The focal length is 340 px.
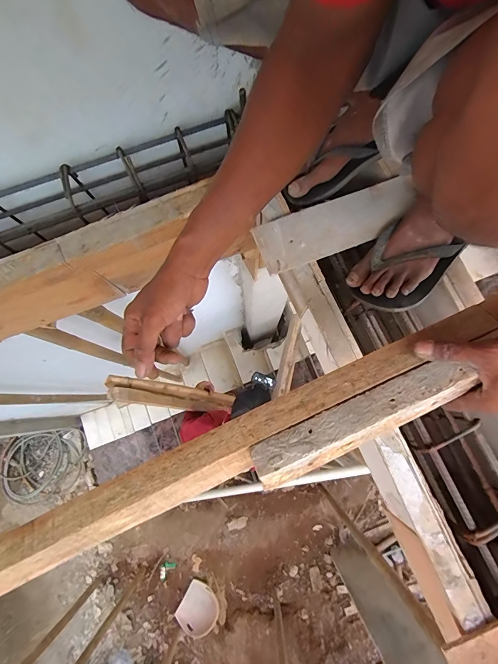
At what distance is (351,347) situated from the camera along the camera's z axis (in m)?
0.560

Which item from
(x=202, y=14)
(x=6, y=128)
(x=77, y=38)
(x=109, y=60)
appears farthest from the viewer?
(x=6, y=128)

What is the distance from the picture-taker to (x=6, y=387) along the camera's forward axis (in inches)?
67.89

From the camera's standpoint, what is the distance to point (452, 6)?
1.032 feet

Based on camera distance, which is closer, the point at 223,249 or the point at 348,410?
the point at 348,410

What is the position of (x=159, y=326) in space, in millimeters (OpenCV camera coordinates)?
(-100, -6, 376)

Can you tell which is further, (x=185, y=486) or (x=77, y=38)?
(x=77, y=38)

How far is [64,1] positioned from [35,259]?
14.50 inches

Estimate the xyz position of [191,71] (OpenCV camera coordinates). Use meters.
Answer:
(-0.108, -0.485, 0.624)

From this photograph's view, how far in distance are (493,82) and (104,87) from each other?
0.652m

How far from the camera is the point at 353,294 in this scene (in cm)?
58.8

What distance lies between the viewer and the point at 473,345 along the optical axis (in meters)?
0.335

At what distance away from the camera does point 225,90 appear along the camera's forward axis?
2.255 ft

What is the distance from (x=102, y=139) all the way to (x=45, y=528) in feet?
2.277

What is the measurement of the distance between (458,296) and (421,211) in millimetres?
161

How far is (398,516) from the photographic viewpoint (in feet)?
2.400

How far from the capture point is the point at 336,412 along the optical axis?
0.351 metres

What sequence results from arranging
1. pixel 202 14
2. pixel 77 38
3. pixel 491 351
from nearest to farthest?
1. pixel 491 351
2. pixel 202 14
3. pixel 77 38

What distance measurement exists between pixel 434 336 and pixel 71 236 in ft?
1.962

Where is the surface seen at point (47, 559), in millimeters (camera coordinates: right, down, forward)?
(-209, 236, 348)

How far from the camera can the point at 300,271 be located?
0.586 m

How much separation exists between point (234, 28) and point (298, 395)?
423mm

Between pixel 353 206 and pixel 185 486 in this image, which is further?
pixel 353 206
